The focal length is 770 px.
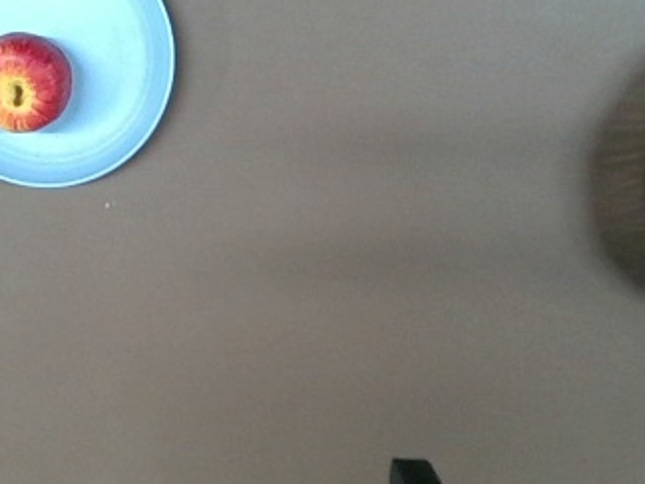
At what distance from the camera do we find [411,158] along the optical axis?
25.45 inches

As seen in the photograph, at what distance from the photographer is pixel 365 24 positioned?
611 millimetres

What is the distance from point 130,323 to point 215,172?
0.487ft

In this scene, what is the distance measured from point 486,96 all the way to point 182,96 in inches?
9.69

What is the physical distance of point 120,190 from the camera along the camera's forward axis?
2.001ft

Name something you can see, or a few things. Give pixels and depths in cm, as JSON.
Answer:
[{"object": "blue plate", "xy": [106, 4], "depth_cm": 56.2}]

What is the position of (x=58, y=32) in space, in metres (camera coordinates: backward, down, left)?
(-0.562, -0.160, 0.201)

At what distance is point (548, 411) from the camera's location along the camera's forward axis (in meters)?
0.731

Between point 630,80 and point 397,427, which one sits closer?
point 630,80

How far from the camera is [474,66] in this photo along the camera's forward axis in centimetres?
63.6

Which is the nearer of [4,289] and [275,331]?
[4,289]

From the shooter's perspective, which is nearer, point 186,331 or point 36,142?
point 36,142

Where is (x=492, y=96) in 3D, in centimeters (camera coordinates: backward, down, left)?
(-64.5, -11.8, -13.5)

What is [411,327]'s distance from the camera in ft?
2.252

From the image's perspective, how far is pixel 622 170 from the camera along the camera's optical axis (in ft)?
2.237

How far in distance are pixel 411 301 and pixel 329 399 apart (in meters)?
0.112

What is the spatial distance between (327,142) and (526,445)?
0.336 meters

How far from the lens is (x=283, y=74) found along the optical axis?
0.609m
